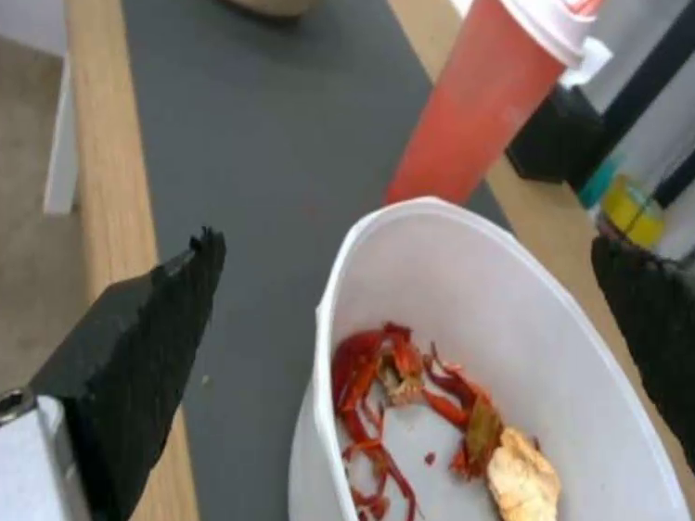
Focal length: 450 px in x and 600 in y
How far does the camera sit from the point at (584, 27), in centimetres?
29.9 cm

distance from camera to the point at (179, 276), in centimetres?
10.9 cm

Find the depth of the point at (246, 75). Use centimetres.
44.0 cm

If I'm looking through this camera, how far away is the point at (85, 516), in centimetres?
7.8 cm

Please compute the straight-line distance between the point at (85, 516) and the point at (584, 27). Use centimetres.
34.0 cm

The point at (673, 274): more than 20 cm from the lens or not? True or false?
False

